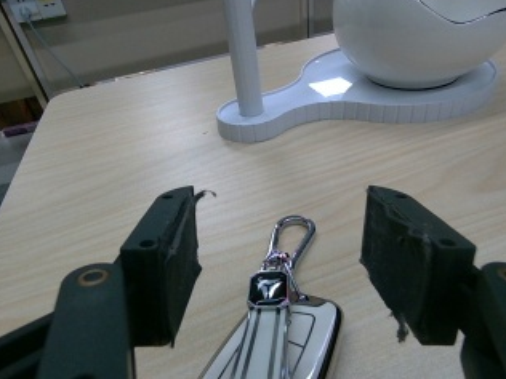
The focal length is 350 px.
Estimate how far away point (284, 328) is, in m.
0.122
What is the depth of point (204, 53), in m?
1.524
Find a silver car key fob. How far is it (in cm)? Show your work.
Pixel: (277, 315)
Endpoints: (248, 296), (336, 340)
Span in pixels = √((336 − 248)² + (340 − 296)²) = 98 px
Real span ≈ 3.5 cm
Distance from the camera = focal length × real span ÷ span in pixels = 350 × 3.5 ÷ 98 = 12.5 cm
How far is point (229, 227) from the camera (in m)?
0.198
